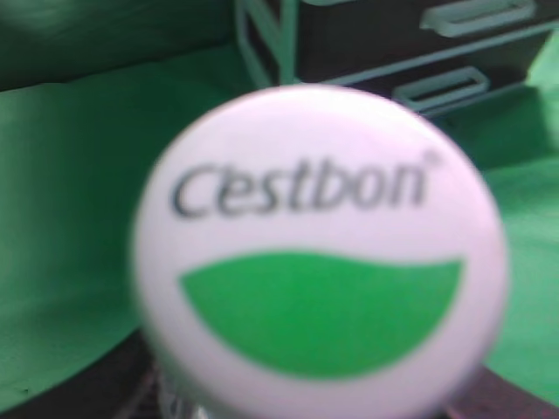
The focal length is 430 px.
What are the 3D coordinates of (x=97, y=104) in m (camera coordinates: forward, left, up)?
(0.533, 0.228, 0.115)

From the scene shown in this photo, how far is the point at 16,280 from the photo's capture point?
0.393m

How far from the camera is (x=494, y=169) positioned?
436mm

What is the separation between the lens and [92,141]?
0.497 m

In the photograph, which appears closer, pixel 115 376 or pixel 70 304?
pixel 115 376

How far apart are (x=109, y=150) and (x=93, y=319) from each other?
0.200 metres

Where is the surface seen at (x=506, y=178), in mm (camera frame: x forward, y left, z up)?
(428, -222, 19)

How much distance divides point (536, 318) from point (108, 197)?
410mm

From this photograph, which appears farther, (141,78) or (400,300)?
(141,78)

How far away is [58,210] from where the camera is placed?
43.9cm

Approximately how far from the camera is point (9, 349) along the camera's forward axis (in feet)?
1.166

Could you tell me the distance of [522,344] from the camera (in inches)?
13.04

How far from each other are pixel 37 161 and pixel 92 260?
0.150 metres

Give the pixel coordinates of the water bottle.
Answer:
[318,253]

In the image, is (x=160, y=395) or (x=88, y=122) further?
(x=88, y=122)

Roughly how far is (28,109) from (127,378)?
21.51 inches

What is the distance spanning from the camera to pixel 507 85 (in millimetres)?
466

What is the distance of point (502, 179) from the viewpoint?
42.8cm
